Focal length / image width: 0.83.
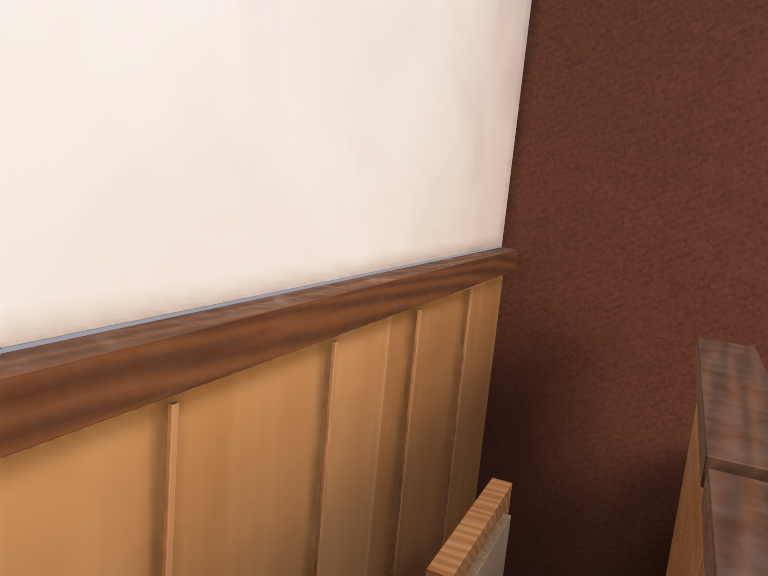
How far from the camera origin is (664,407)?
2019 mm

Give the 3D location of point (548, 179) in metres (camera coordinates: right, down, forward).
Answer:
(0.533, -0.352, 2.091)

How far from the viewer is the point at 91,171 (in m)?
0.652

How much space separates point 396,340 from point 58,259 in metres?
0.834

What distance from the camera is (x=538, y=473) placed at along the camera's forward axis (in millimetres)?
2216

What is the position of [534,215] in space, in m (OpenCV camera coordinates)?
(0.495, -0.239, 2.123)

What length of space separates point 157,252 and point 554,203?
62.48 inches

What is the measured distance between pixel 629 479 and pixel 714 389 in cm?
121.0

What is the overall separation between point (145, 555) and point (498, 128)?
60.90 inches

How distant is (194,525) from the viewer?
0.844 metres

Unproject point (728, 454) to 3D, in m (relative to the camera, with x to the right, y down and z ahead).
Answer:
(0.396, 0.192, 0.742)

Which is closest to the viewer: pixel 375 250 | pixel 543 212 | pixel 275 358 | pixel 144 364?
pixel 144 364

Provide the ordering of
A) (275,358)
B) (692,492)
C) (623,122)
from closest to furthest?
1. (275,358)
2. (692,492)
3. (623,122)

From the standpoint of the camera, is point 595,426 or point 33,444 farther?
point 595,426

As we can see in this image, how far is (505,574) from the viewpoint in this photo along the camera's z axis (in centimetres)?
231.0

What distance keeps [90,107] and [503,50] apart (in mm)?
1467

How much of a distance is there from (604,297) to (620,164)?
0.418 meters

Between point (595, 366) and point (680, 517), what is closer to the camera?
point (680, 517)

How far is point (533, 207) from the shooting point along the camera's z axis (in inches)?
83.53

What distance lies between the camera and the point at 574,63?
6.621 ft

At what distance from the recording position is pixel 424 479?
1.704 metres

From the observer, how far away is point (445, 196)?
1.607 metres

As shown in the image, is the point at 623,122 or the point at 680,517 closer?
the point at 680,517
